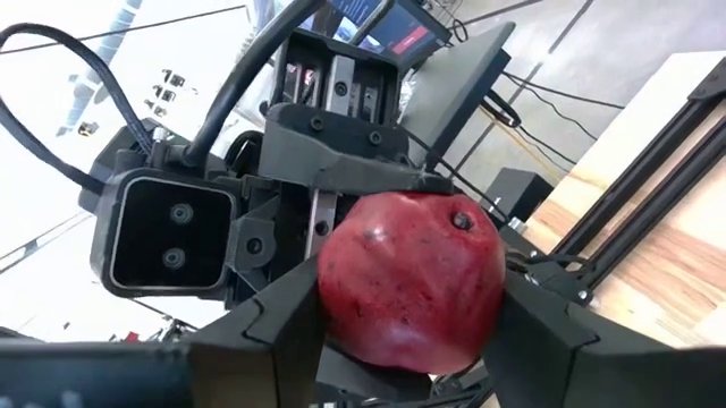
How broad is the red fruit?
Around 4.2 cm
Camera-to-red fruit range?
Around 7.7 cm
